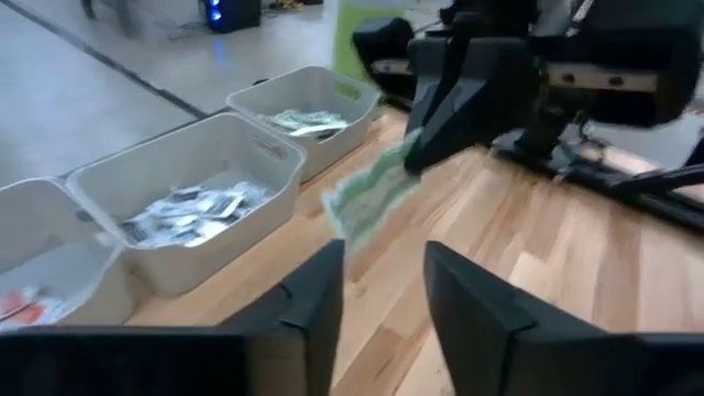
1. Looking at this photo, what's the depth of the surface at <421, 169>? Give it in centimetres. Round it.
19cm
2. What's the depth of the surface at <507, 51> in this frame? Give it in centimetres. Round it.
17cm
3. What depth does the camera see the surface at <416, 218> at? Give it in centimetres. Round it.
46cm
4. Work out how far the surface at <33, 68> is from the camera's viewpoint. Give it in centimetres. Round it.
244cm
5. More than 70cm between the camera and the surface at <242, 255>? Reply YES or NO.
NO
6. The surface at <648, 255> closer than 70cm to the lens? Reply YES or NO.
YES
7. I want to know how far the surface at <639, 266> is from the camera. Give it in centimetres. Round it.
45cm
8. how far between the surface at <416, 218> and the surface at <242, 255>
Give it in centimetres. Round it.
22cm
